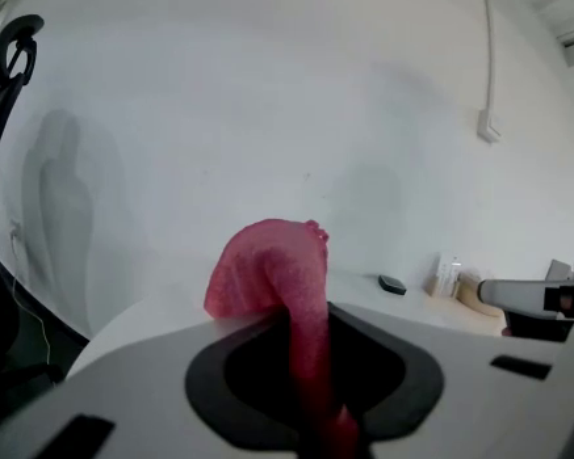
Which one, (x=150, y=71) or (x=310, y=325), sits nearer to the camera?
(x=310, y=325)

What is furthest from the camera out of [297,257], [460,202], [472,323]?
[460,202]

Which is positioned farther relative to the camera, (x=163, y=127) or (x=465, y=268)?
(x=465, y=268)

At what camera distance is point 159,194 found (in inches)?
18.25

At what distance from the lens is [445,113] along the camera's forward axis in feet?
1.335

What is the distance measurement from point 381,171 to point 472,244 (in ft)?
1.428

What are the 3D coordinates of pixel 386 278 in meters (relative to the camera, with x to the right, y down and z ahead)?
(0.269, 0.139, 0.496)

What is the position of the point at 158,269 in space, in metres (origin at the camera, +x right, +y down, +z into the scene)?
(-0.360, 0.117, 0.512)

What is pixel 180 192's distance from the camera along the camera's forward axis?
1.518ft

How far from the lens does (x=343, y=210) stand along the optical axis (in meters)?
0.477

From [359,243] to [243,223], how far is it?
11.78 inches

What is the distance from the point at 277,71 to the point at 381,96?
0.892ft

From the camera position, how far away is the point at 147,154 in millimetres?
438

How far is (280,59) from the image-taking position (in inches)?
15.13

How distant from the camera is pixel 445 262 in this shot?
1.609ft

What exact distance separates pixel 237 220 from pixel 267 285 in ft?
1.290

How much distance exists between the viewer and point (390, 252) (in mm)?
505
